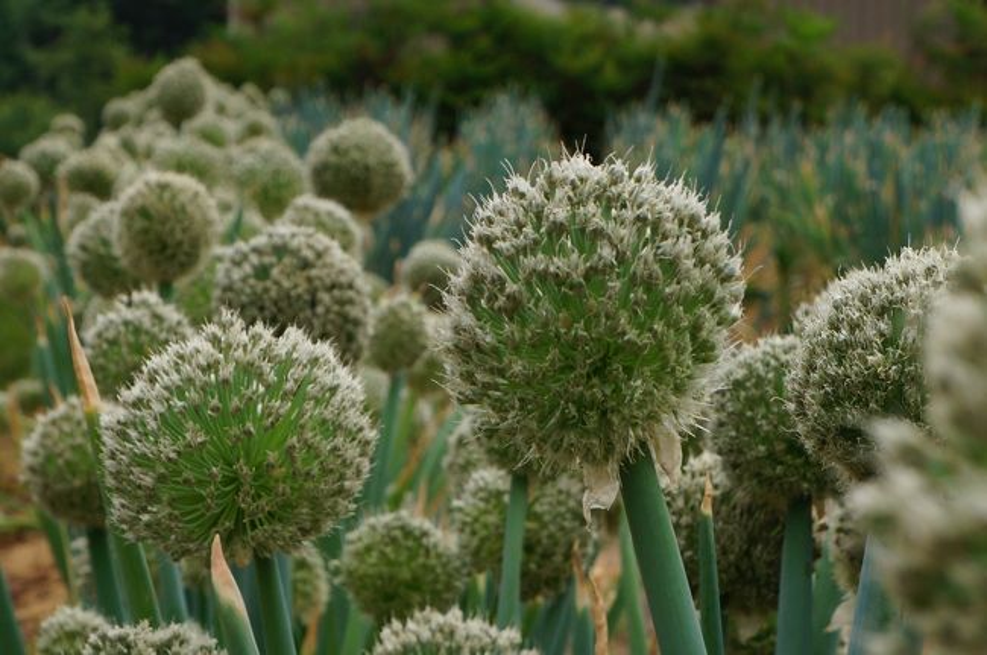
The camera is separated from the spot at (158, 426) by 42 centimetres.
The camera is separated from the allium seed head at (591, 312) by 39 centimetres.
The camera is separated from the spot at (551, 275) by 38 centimetres.
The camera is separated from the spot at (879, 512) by 25 centimetres.
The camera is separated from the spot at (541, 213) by 40 centimetres.
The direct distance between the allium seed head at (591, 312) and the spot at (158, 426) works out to 11 centimetres.
